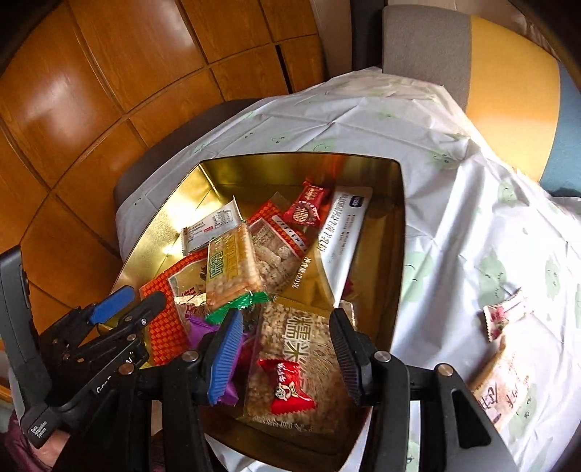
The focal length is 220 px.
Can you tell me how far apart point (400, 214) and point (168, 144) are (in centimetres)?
68.0

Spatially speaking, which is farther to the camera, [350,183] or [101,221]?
[101,221]

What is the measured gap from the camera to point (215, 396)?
65mm

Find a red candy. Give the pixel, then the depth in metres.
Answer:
[287,385], 0.119 metres

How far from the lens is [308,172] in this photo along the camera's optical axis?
0.831ft

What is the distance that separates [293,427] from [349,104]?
1.707 feet

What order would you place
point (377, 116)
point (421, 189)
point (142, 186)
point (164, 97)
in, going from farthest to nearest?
point (164, 97) > point (142, 186) > point (377, 116) > point (421, 189)

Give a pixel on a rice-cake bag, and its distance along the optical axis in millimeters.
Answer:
[305, 349], 141 millimeters

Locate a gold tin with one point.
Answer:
(394, 232)

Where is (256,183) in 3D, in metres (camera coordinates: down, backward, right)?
(-0.097, -0.297, -0.041)

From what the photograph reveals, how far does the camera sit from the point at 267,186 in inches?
11.40

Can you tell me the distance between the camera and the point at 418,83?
17.91 inches

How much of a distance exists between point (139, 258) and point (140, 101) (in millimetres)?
701

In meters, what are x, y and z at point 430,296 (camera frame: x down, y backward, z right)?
(0.038, -0.163, 0.127)

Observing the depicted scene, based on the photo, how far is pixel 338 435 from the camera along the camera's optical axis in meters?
0.107

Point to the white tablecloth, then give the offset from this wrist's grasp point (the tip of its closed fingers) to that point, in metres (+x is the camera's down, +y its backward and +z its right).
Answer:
(454, 203), offset (-0.092, -0.064, 0.188)

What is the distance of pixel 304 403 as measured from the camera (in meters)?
0.113

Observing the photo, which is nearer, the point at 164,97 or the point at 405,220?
the point at 405,220

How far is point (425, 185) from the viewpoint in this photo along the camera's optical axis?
0.735ft

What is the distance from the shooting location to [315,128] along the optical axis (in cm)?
35.6

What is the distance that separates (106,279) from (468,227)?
1.131 metres

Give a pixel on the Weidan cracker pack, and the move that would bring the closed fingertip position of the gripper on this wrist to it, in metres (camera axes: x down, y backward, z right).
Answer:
[231, 269], offset (-0.023, -0.053, -0.047)
